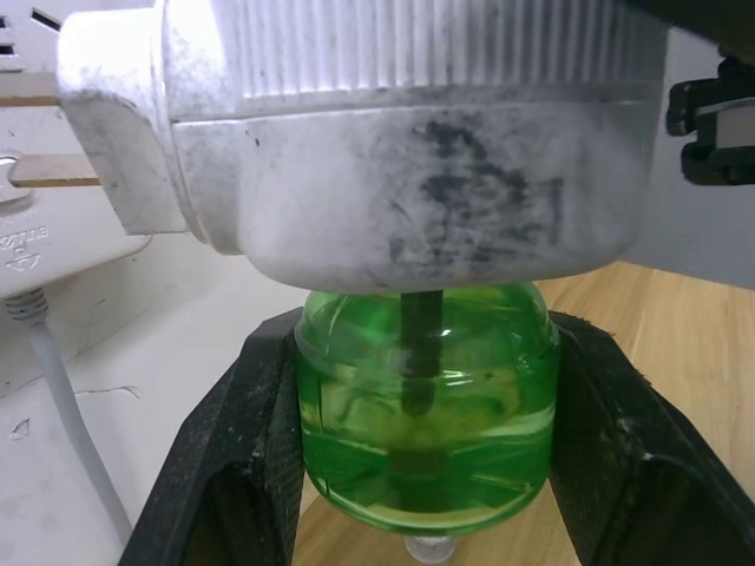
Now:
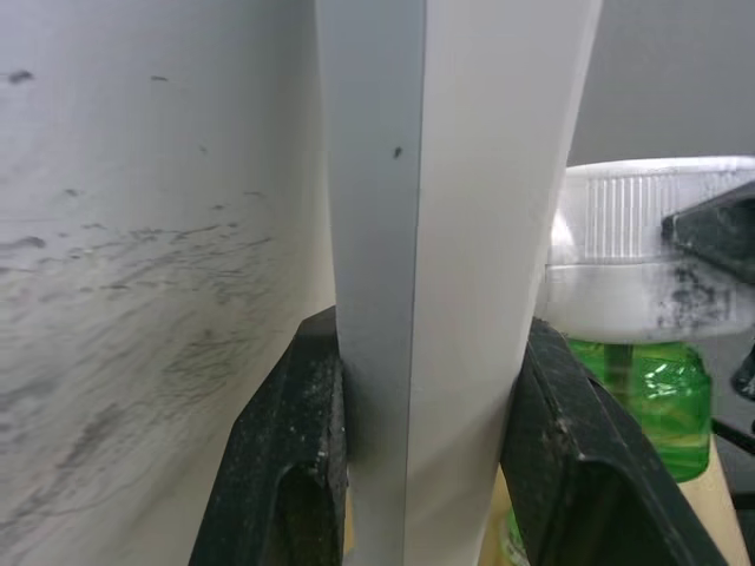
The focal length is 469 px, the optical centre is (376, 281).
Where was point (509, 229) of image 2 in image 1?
out of view
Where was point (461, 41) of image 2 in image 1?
out of view
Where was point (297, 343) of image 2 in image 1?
on the gripper
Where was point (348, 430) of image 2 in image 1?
on the gripper
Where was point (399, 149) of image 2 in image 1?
out of view
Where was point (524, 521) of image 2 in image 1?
on the gripper
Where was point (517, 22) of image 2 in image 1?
out of view
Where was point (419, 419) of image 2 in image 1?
out of view
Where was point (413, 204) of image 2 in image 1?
out of view
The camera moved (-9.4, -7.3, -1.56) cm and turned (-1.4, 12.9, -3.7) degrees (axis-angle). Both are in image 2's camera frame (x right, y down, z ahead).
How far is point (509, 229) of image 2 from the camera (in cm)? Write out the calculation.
In image 1: out of view, so can't triangulate
Depth ≈ 6.0 cm
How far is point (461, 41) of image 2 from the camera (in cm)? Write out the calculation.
In image 1: out of view, so can't triangulate
Depth ≈ 5.0 cm
